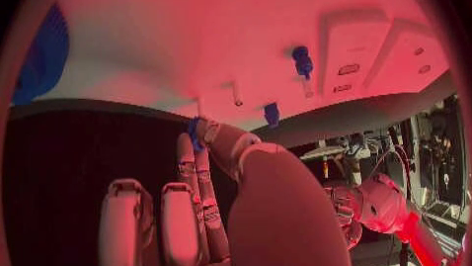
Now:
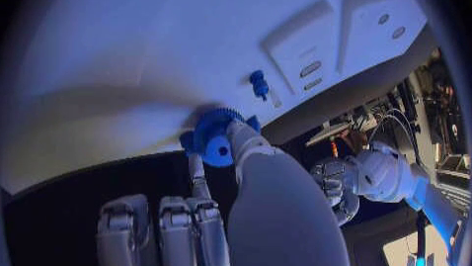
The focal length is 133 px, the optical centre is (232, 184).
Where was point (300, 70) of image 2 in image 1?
[340, 67]
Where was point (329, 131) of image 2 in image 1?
[323, 150]
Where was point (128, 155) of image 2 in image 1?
[124, 100]
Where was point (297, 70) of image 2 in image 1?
[338, 65]
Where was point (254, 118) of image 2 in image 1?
[274, 105]
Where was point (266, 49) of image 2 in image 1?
[325, 25]
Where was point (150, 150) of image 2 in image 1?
[152, 103]
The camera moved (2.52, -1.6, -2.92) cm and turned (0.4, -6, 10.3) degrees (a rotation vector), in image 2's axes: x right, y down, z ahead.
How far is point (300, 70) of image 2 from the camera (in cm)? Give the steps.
In image 1: (340, 67)
Lens distortion: too large to triangulate
Depth ≈ 9.8 cm
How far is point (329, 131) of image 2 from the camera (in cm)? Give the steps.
In image 1: (323, 150)
Lens distortion: too large to triangulate
Depth ≈ 116.4 cm
